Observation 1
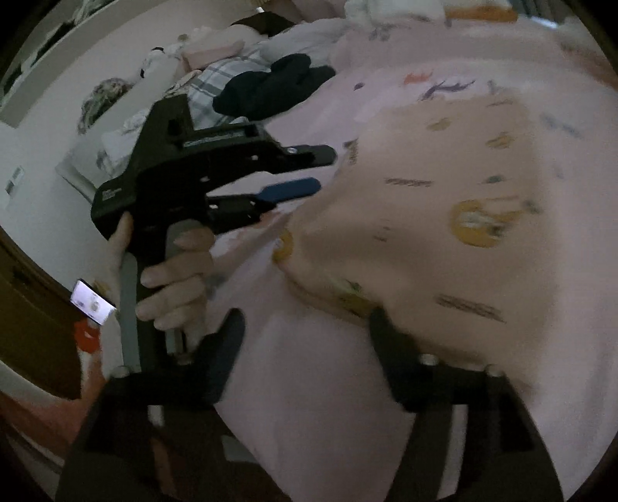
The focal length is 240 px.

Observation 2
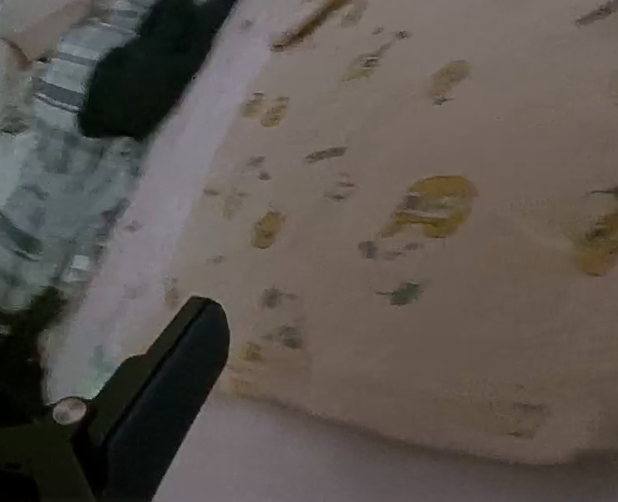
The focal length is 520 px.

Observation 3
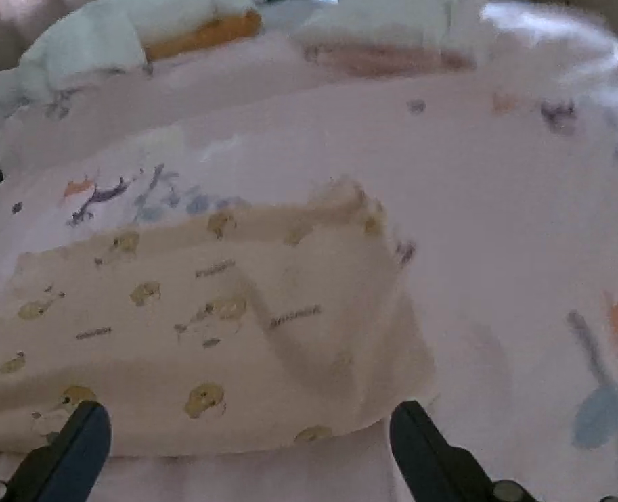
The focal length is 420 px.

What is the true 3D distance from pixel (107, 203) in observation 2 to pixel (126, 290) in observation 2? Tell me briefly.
Somewhere around 259 mm.

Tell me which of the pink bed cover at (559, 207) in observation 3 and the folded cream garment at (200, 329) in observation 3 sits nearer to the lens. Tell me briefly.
Going with the folded cream garment.

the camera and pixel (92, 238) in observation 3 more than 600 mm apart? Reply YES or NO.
NO

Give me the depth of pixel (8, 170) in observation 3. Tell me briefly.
674 mm.

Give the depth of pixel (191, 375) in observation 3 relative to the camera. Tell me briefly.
Pixel (191, 375) in observation 3 sits about 213 mm away.

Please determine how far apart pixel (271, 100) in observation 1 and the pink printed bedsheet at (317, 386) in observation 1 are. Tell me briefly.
About 592 mm.

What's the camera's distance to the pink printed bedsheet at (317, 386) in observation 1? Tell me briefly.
That's 113 mm.

